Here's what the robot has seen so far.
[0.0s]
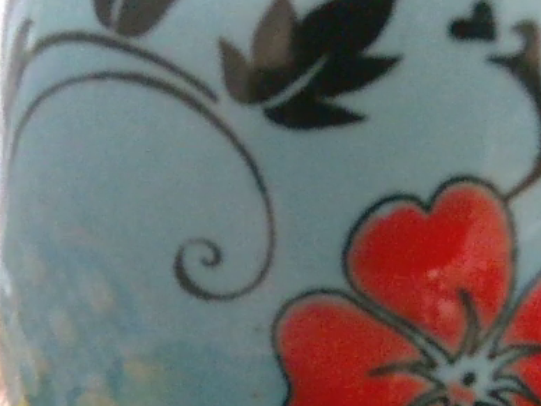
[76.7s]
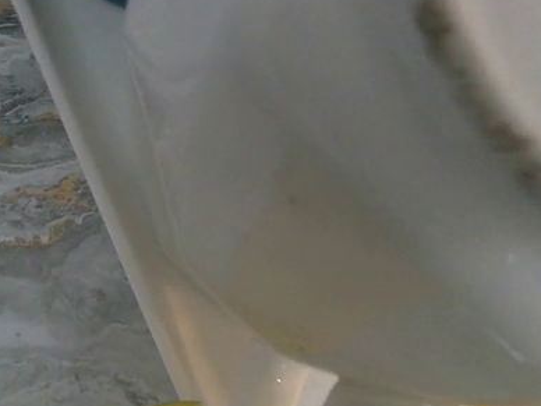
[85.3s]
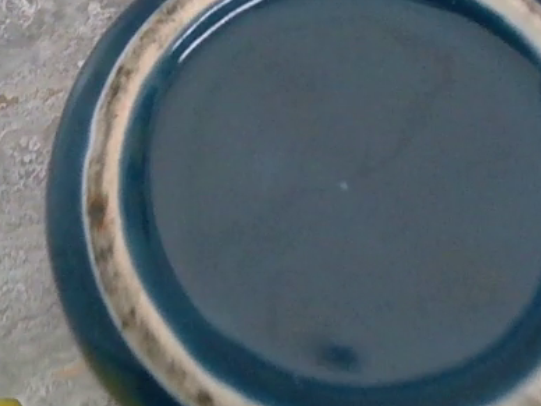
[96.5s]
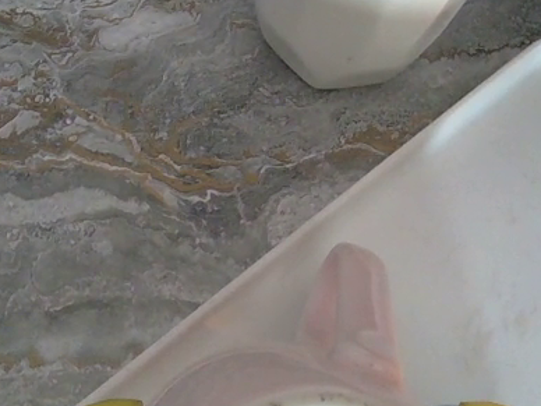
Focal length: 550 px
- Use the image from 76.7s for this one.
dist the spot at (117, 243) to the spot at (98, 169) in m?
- approximately 0.018 m
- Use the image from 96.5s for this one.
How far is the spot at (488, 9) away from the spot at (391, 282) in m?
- approximately 0.145 m
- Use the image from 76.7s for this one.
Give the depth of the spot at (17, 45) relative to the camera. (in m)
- approximately 0.136 m
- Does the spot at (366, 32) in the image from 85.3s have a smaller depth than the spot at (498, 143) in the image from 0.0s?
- no
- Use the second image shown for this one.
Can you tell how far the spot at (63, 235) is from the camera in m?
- approximately 0.134 m
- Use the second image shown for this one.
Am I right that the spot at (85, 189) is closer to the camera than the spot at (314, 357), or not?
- no
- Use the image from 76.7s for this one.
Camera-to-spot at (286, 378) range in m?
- approximately 0.124 m
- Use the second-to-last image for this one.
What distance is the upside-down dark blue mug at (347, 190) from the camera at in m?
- approximately 0.070 m
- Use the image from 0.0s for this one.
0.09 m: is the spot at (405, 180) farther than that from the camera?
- no
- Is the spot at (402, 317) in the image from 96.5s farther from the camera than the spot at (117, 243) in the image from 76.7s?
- yes
